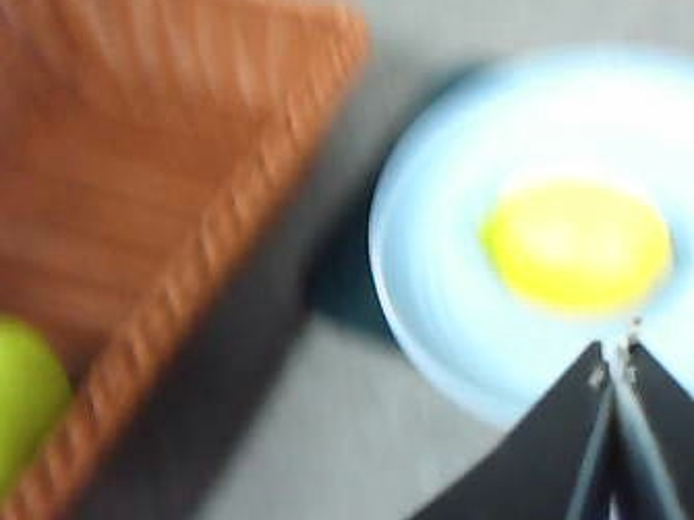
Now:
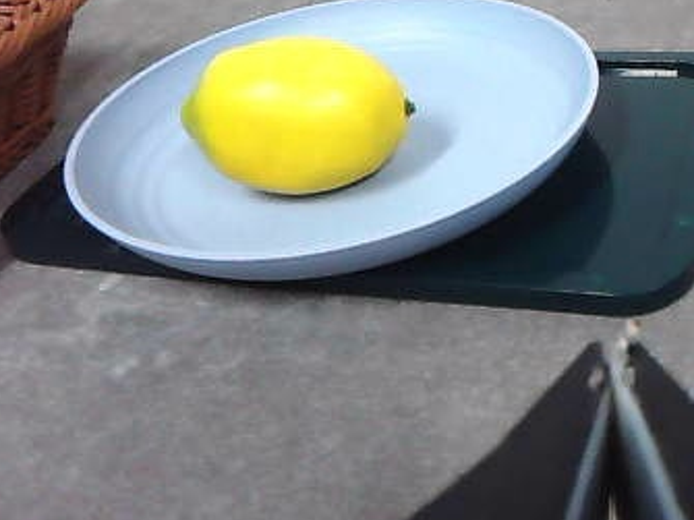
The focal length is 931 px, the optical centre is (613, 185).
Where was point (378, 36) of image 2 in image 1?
[621, 102]
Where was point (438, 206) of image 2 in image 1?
[692, 343]
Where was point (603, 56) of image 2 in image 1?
out of view
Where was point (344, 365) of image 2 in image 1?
hidden
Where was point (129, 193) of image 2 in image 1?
[420, 283]
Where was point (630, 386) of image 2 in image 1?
on the gripper
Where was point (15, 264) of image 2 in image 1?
[317, 326]
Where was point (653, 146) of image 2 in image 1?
out of view
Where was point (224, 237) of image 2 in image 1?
[507, 347]
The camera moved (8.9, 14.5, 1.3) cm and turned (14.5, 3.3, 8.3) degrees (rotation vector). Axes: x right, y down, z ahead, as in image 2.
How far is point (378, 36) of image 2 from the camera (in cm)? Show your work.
Match in image 1: (621, 102)
Lens distortion: small
Without the rotation = (621, 102) rotated by (-14.5, -3.3, -8.3) degrees = (572, 342)
Disparity in y = 342 - 36 = 306 px
Pixels from centre = 342 - 185 = 157 px
Depth = (focal length * move down - pixels from centre * move ahead) / disparity = (931 * 14.5 - 157 * 1.3) / 306 = (13499.5 - 204.1) / 306 = 13295.4 / 306 = 43.4 cm
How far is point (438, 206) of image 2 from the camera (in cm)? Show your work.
Match in image 1: (692, 343)
Lens distortion: small
Without the rotation = (692, 343) rotated by (-14.5, -3.3, -8.3) degrees = (684, 589)
Disparity in y = 589 - 206 = 383 px
Pixels from centre = 589 - 185 = 404 px
Depth = (focal length * move down - pixels from centre * move ahead) / disparity = (931 * 14.5 - 404 * 1.3) / 383 = (13499.5 - 525.2) / 383 = 12974.3 / 383 = 33.9 cm
